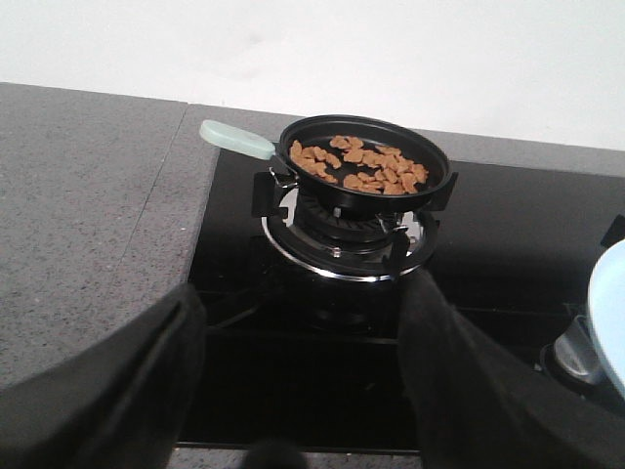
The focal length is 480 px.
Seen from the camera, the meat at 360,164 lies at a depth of 478mm.
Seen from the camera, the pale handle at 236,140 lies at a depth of 378mm.
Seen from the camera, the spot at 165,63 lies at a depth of 666mm.
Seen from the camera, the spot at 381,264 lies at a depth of 438mm.
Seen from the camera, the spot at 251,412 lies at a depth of 318mm.
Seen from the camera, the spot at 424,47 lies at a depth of 667mm.
